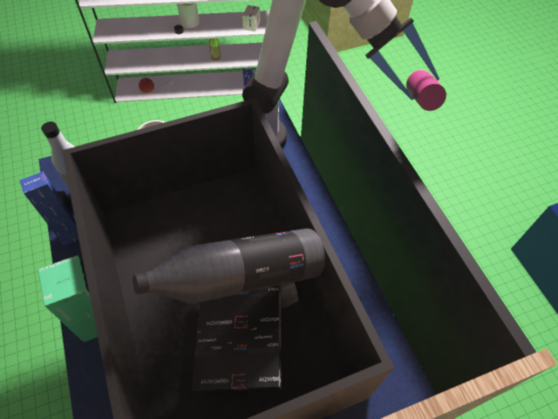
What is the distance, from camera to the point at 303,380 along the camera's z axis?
902mm

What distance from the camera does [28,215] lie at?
2.015 metres

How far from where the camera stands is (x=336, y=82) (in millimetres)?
1114

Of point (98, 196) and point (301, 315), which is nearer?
point (301, 315)

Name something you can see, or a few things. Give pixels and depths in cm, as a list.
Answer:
- cylinder (425,90): 85.9 cm

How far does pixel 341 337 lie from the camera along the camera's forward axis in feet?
2.921

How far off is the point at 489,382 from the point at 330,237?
560 millimetres

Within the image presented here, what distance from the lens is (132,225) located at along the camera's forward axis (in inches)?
42.61

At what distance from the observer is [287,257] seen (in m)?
0.774

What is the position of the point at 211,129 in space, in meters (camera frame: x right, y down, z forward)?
(-0.144, -0.170, 1.011)

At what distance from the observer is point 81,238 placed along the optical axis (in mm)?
816

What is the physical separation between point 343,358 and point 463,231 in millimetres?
1266

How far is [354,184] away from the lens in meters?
1.195

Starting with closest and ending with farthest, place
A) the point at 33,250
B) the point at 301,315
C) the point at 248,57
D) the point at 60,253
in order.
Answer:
the point at 301,315, the point at 60,253, the point at 33,250, the point at 248,57

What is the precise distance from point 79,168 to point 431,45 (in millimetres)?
2252

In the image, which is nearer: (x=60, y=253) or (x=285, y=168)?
(x=285, y=168)

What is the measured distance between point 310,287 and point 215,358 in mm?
260

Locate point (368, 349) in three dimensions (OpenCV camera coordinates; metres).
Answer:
(0.142, 0.222, 0.753)
